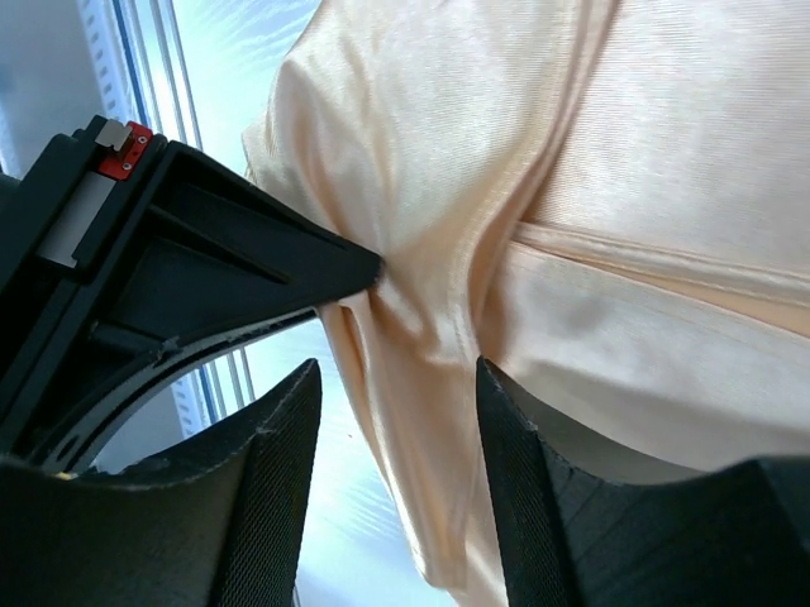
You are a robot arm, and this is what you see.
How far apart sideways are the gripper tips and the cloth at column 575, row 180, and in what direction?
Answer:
right: 49 millimetres
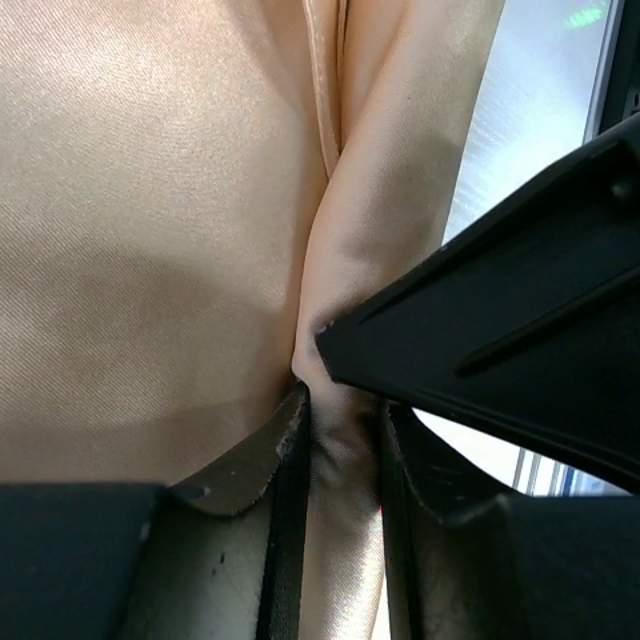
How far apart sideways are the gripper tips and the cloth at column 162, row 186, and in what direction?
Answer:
left: 39 millimetres
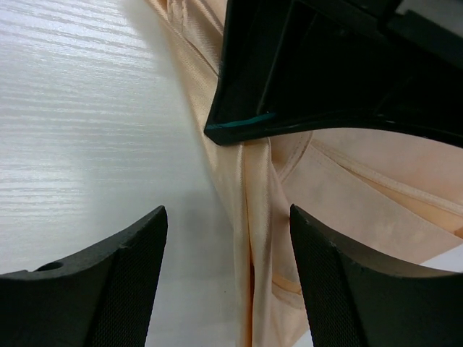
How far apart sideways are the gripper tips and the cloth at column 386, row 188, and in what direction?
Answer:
right: 120 millimetres
